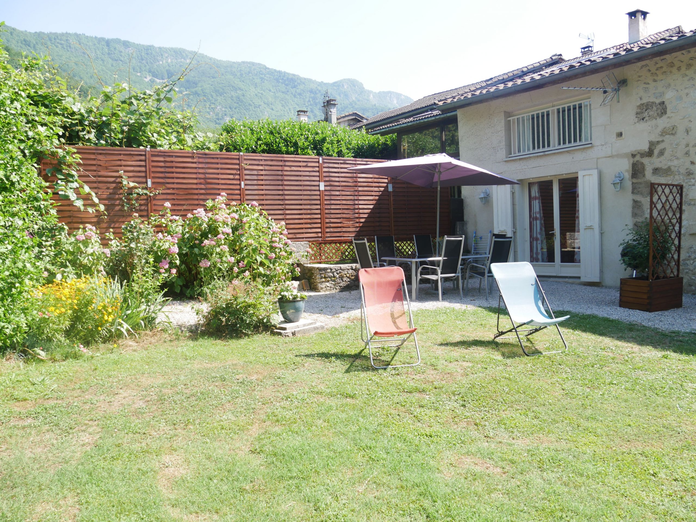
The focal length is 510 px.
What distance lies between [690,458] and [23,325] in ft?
17.3

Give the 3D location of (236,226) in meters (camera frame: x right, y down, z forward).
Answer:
(-1.77, -0.55, 8.12)

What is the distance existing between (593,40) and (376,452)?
1971 centimetres

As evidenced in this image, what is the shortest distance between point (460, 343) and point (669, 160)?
6.13m

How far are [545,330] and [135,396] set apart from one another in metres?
4.55

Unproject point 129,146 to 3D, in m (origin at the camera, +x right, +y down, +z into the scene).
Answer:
(-4.08, -2.14, 9.51)

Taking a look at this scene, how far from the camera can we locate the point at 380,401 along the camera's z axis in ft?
12.4

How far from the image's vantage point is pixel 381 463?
2771 millimetres

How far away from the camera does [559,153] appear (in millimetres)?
10578

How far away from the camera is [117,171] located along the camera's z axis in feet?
28.6

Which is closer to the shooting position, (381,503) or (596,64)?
(381,503)

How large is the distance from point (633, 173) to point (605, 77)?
76.3 inches

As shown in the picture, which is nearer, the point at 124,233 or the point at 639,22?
the point at 124,233

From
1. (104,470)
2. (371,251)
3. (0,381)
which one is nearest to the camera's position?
(104,470)

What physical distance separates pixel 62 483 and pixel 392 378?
2.53 m

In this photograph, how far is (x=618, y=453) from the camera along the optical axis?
286 cm

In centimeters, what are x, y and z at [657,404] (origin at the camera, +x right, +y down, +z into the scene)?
(219, 102, 360)

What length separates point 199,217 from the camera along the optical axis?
8.18m

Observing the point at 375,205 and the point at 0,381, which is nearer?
the point at 0,381

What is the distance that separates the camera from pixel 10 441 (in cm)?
314

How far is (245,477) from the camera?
2654mm

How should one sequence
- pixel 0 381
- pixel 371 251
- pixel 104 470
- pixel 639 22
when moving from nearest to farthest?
1. pixel 104 470
2. pixel 0 381
3. pixel 371 251
4. pixel 639 22

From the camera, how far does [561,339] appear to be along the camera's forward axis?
217 inches
